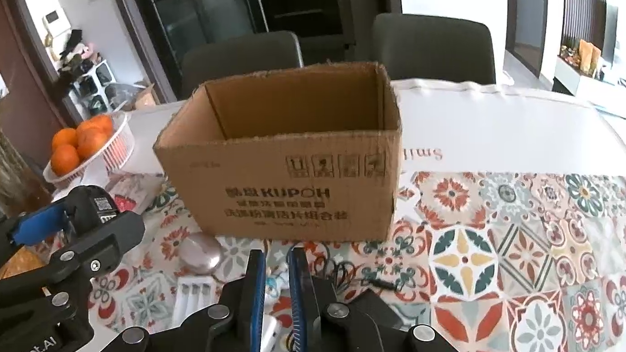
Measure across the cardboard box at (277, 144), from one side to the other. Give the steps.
True size ≈ 20.3 cm
Edge pixels: (277, 70), (277, 238)
Apparent size = 238 − 70 = 168 px
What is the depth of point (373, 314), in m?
0.220
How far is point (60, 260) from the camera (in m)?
0.085
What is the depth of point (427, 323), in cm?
22.0
